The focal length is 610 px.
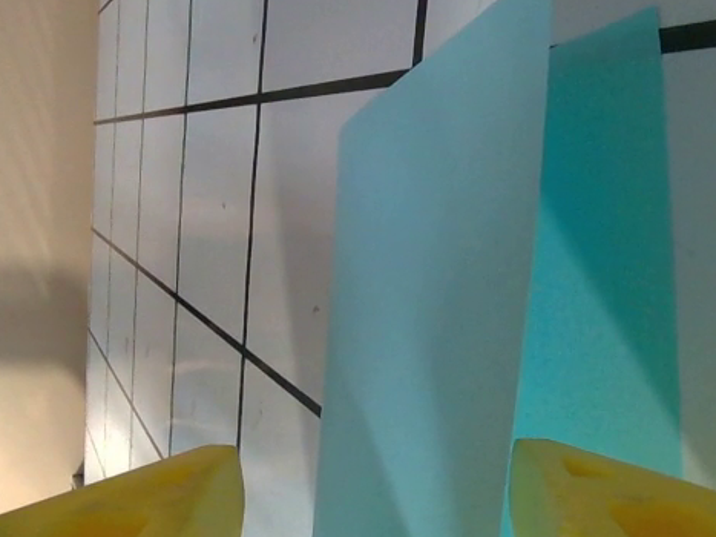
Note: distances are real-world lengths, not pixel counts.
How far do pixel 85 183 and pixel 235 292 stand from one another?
0.475 m

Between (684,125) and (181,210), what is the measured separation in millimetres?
270

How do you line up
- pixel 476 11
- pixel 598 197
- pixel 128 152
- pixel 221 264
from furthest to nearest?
pixel 128 152
pixel 221 264
pixel 476 11
pixel 598 197

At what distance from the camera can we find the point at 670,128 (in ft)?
0.304

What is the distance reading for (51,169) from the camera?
0.630 metres

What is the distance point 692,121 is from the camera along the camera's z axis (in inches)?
3.53

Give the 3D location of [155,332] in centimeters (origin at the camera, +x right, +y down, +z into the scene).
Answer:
(-12.3, 3.9, 36.9)

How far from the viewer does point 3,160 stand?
60.7cm

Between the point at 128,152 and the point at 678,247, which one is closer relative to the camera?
the point at 678,247

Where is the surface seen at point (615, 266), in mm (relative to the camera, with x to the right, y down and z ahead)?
(43, 0, 101)

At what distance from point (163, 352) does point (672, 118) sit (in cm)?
31.7

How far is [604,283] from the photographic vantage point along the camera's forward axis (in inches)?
4.08

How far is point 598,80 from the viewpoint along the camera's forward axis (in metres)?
0.103

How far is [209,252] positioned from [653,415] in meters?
0.220

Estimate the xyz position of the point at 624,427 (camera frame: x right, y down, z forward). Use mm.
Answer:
(45, 27, 102)

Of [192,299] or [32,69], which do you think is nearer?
[192,299]

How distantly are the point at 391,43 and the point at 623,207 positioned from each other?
0.267ft

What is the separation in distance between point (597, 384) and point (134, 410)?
384mm

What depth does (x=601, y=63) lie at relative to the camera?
0.337ft

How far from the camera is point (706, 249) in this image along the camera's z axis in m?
0.088

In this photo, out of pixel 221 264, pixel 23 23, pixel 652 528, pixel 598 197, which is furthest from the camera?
pixel 23 23

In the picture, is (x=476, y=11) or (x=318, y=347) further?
(x=318, y=347)

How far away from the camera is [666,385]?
0.094 meters
